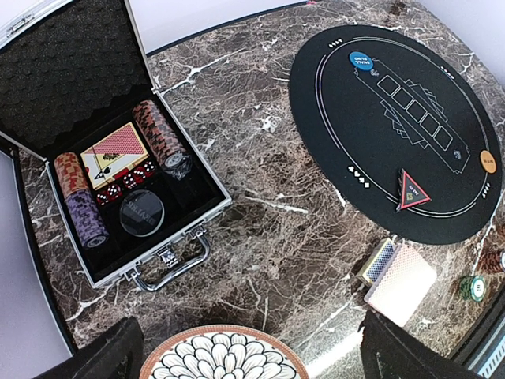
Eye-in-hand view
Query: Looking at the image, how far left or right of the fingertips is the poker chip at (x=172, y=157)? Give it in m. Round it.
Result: It's 0.10 meters to the left.
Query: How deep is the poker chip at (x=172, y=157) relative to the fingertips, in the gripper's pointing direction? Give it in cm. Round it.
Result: 26 centimeters ahead.
